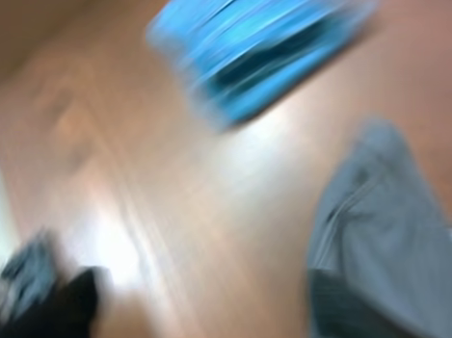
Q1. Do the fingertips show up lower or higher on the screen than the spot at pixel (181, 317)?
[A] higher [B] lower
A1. [A]

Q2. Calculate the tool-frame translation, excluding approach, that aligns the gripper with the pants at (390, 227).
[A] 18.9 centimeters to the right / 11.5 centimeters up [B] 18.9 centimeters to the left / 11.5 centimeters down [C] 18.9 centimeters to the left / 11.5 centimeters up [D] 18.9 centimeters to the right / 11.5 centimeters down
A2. [D]

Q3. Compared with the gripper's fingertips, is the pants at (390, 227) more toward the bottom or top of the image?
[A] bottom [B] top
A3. [B]

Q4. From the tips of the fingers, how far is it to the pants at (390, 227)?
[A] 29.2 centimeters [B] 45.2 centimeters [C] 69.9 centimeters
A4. [A]

